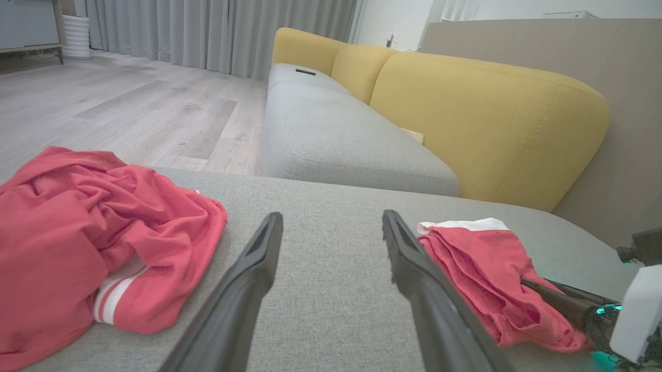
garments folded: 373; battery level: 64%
1. how far away is the spot at pixel <76, 145> from the camera in this shot
around 39.8 inches
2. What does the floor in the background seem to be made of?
Light wood or wood-look planks
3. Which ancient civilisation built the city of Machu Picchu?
Machu Picchu was built by the Inca.
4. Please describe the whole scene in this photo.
The camera looks across a grey sofa with a yellow backrest in a room with pale plank flooring and grey curtains. Red fabric with white trim lies on the seat to the left, and more red and white fabric sits on the right next to another gripper. Two dark gripper fingers reach in from the bottom of the view.
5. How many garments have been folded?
So far, 373 garments have been folded.
